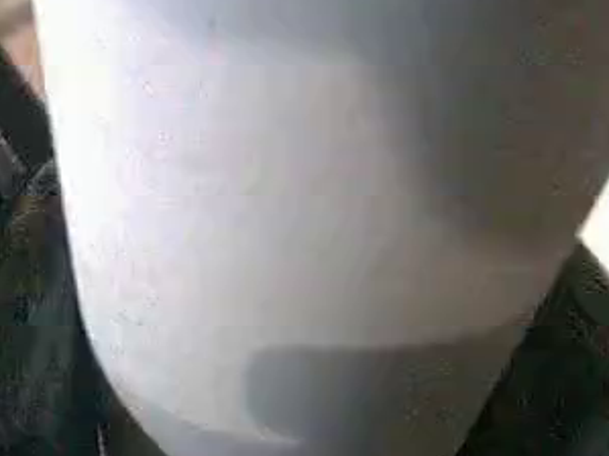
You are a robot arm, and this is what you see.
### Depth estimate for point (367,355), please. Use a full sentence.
From the lens, point (367,355) is about 6.3 cm away.

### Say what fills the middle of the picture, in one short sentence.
It is a smooth, pale object with a curved left edge and soft grey shadows on it, too close to identify for certain.

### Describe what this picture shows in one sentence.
A blurry close-up shows a smooth whitish-grey surface with soft shadows across it, and dark areas on either side.

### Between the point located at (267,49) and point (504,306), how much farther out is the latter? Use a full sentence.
Compared with the point located at (267,49), point (504,306) is farther from the lens by 2.1 cm.

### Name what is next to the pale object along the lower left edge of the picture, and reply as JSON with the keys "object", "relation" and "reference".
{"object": "dark blurry area", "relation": "next to", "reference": "pale object"}

